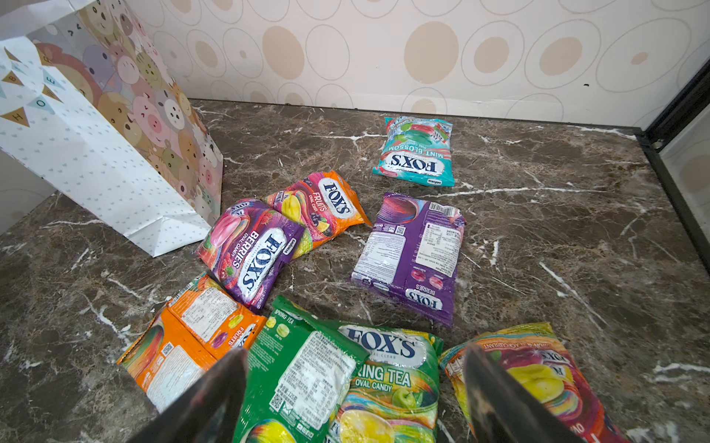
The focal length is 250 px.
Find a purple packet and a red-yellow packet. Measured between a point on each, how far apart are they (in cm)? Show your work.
Purple packet: at (408, 260), depth ≈ 31.5 cm
Red-yellow packet: at (319, 202), depth ≈ 39.4 cm
Difference in the image plane ≈ 14.5 cm
Depth difference = 39.4 − 31.5 = 7.9 cm
Straight-line distance = √(difference in the image plane² + depth difference²) = √(14.5² + 7.9²) = 16.5 cm
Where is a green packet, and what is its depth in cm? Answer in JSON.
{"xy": [304, 362], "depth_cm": 24.7}
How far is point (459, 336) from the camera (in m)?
0.287
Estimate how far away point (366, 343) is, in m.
0.265
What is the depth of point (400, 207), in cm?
36.3
